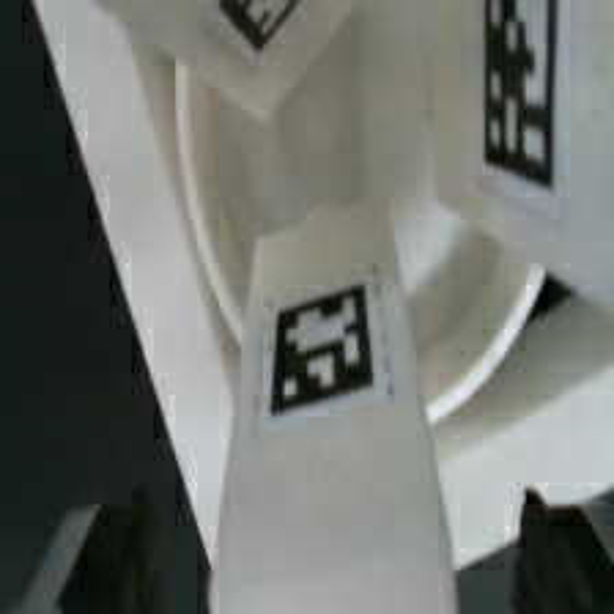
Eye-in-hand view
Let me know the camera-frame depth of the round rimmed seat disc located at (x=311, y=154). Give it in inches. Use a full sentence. The round rimmed seat disc located at (x=311, y=154) appears at a camera distance of 5.3 in.
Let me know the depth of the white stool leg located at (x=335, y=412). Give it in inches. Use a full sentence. The white stool leg located at (x=335, y=412) appears at a camera distance of 3.0 in.
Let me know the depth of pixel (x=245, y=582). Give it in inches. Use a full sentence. Pixel (x=245, y=582) appears at a camera distance of 2.5 in.
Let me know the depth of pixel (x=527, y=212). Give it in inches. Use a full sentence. Pixel (x=527, y=212) appears at a camera distance of 3.0 in.
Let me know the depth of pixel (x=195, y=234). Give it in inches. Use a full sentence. Pixel (x=195, y=234) appears at a camera distance of 4.7 in.
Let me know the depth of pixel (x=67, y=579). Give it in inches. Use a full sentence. Pixel (x=67, y=579) appears at a camera distance of 2.6 in.
